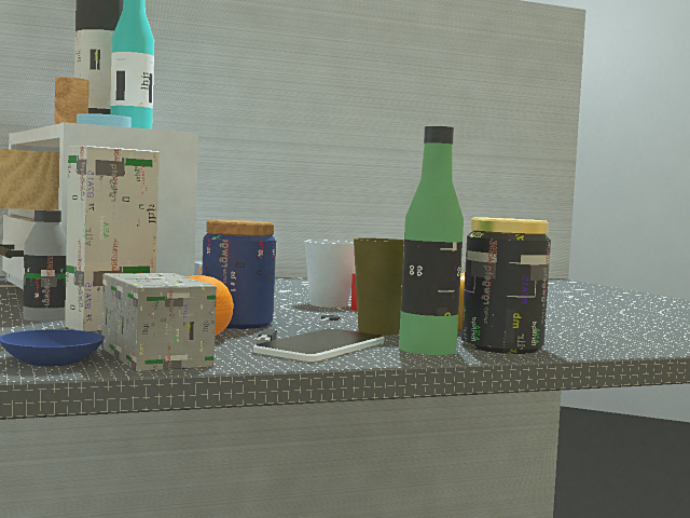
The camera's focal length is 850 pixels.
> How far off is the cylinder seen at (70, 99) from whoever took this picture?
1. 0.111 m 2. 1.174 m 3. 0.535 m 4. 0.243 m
2. 1.174 m
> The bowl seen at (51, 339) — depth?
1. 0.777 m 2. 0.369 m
1. 0.777 m
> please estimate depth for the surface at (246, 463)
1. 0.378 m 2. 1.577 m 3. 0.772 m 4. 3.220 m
2. 1.577 m
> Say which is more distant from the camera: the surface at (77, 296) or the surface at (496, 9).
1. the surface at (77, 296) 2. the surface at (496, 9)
2. the surface at (496, 9)
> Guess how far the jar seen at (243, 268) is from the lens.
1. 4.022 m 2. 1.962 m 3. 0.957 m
3. 0.957 m
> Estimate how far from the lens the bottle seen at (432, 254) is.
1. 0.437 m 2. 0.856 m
2. 0.856 m
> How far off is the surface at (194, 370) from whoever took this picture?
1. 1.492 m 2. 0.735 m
2. 0.735 m
